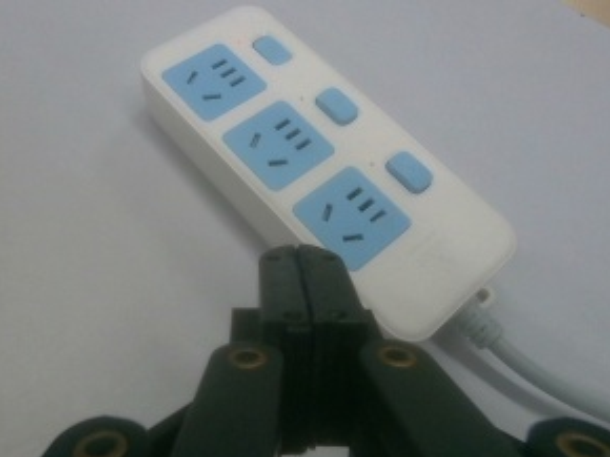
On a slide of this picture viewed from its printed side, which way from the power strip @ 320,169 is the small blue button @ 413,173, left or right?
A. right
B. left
A.
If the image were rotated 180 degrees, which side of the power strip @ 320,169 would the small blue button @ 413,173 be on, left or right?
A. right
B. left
B.
